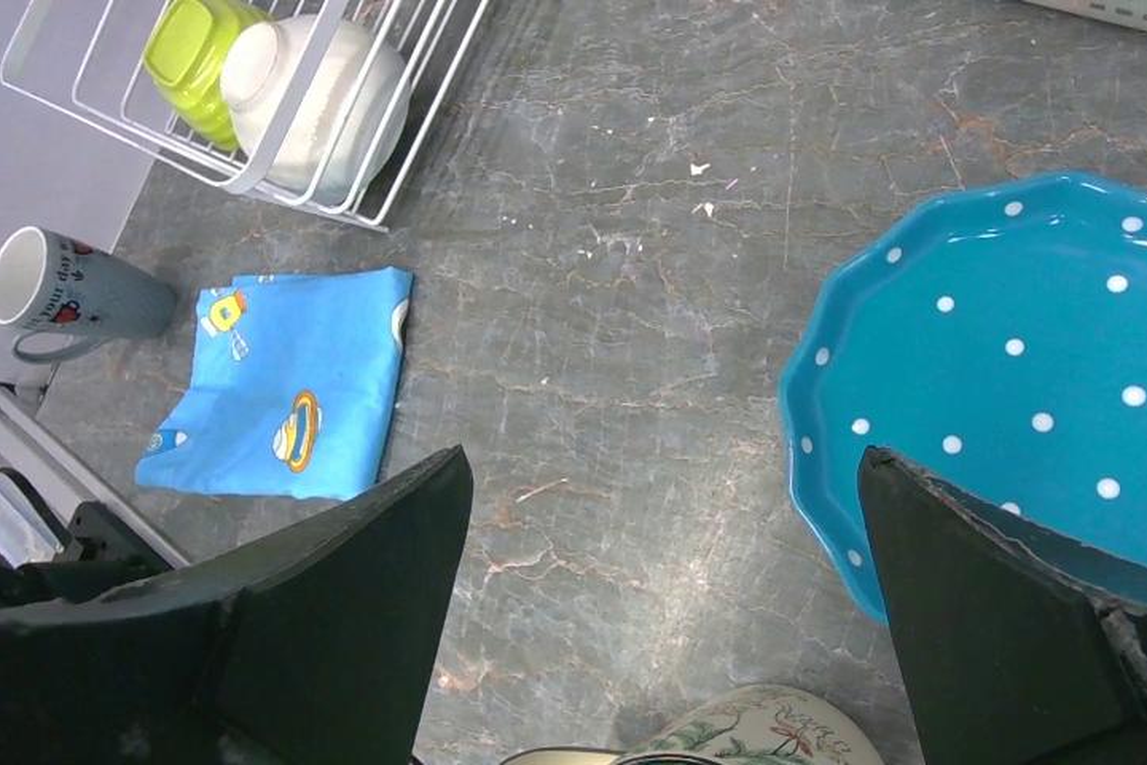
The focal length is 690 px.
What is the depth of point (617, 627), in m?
0.335
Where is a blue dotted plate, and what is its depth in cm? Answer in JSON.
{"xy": [1064, 341], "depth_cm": 27.4}
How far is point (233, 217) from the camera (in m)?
0.523
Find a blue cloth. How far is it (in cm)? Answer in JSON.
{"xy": [273, 429], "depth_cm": 42.9}
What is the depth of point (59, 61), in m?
0.567
